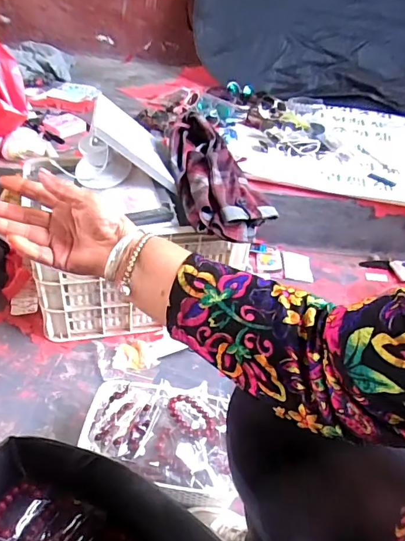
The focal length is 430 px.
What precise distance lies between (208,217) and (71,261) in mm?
478

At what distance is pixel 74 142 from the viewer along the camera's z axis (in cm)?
149.2

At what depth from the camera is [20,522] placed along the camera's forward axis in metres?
0.595

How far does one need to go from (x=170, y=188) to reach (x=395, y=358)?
29.39 inches

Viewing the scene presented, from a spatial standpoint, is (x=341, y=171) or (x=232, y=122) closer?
(x=341, y=171)

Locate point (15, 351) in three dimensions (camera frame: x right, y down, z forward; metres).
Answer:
(-0.443, 0.195, 0.990)

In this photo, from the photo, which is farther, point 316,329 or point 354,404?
point 316,329

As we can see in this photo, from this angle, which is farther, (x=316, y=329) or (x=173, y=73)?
(x=173, y=73)

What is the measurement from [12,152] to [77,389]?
794mm

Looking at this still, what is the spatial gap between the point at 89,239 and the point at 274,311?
0.653ft

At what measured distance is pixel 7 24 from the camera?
7.977ft

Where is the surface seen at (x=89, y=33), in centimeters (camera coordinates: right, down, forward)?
(-60.0, -122.6, 240.3)

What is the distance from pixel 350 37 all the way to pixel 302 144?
0.813 meters

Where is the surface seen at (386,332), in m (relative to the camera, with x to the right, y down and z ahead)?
(0.121, 0.043, 0.289)

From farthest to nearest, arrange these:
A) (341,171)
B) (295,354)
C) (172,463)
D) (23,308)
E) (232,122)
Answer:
(232,122), (341,171), (23,308), (172,463), (295,354)

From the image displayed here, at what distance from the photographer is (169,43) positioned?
244.1cm

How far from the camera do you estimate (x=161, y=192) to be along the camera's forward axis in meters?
0.954

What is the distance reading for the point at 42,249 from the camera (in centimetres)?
43.2

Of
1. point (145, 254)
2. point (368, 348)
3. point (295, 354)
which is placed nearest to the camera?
point (368, 348)

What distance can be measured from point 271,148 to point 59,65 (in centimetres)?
112.7

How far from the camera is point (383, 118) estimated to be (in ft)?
6.305

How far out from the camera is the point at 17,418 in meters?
0.853

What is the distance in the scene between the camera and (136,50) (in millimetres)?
2432
